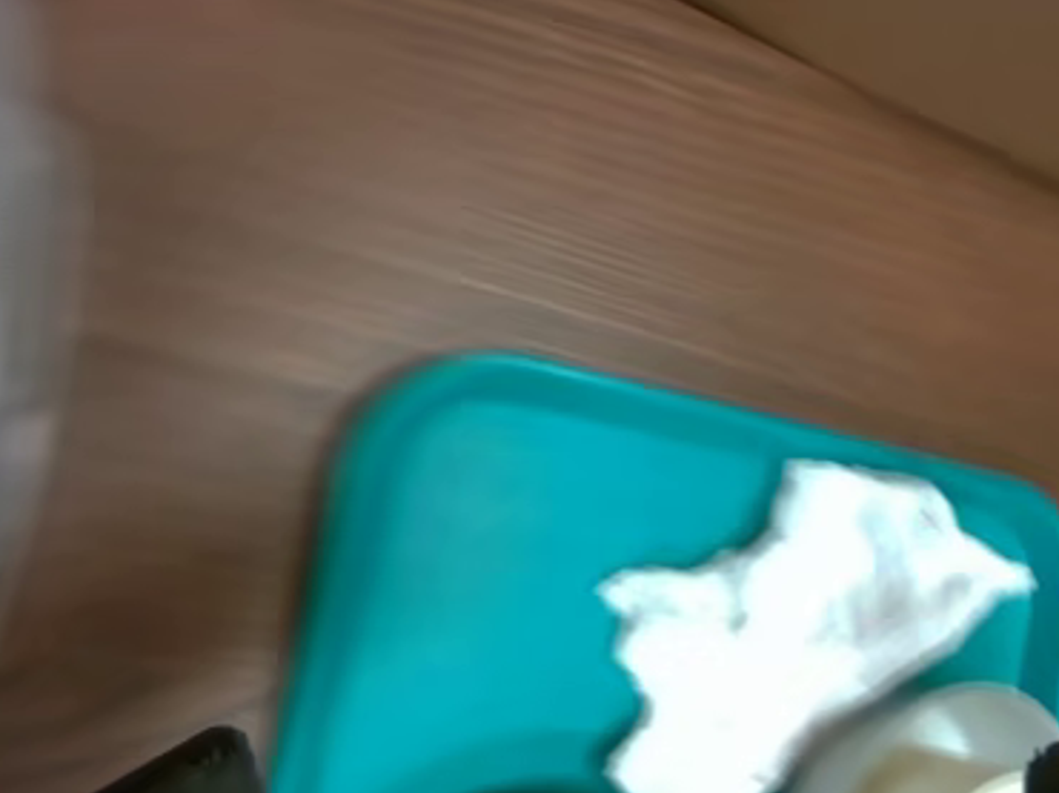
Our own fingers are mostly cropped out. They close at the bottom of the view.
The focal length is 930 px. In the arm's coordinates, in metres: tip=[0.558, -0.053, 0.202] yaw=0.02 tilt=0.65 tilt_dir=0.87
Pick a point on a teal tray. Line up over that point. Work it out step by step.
Teal tray: at (533, 476)
Going straight down, the gripper lands at: (344, 571)
Error right in the picture ≈ 0.061 m
Error up in the picture ≈ 0.027 m
Picture right, in the arm's axes = (cos(yaw), sin(yaw)) = (cos(0.02), sin(0.02)) = (1.000, 0.020)
Picture up, in the arm's axes = (-sin(yaw), cos(yaw)) = (-0.020, 1.000)
Move = error right · picture right + error up · picture up = 0.061 · (1.000, 0.020) + 0.027 · (-0.020, 1.000) = (0.060, 0.028) m
Goal = tip + move = (0.558, -0.053) + (0.060, 0.028) = (0.618, -0.025) m
Length of the move = √(0.060² + 0.028²) = 0.066 m
Already lined up (within 0.02 m)? 0.066 ≥ 0.02, so no
